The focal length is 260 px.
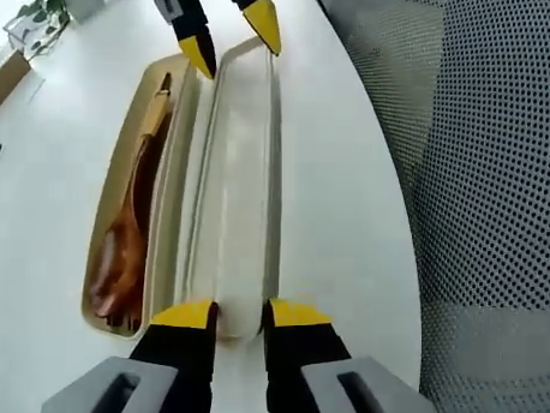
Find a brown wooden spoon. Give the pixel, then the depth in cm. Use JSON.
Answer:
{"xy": [120, 241], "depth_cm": 12.8}

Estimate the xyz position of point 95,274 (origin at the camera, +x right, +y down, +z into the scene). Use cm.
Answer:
(-10.2, 4.2, 11.7)

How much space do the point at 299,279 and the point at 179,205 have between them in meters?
0.089

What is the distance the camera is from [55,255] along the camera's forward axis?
0.515 feet

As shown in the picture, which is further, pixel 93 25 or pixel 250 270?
pixel 93 25

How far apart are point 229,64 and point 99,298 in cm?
21.7

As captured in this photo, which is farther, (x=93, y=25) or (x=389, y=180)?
(x=93, y=25)

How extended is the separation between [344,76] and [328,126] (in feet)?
0.202

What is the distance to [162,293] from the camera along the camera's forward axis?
132mm

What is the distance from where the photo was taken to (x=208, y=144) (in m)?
0.174

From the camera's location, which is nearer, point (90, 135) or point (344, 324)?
point (344, 324)

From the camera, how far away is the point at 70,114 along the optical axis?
0.237 m

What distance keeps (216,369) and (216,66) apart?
252mm

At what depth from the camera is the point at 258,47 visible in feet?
0.667

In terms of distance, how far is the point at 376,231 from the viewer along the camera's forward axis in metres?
0.140

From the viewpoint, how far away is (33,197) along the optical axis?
0.189 metres

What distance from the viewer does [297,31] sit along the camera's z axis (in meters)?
0.230

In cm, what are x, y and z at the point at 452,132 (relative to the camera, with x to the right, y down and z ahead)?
(11.6, -4.3, 13.0)
